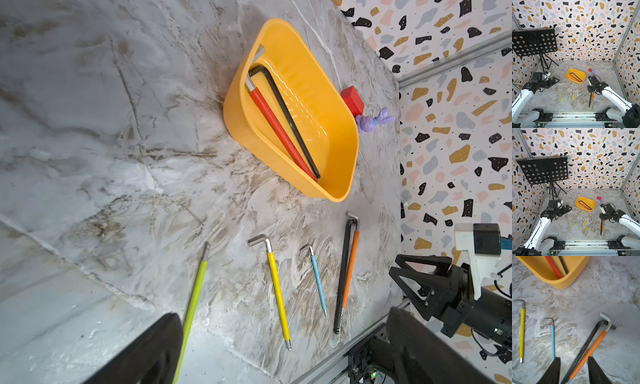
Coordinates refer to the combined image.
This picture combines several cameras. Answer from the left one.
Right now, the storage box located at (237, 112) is 21.3 centimetres from the gripper tips.
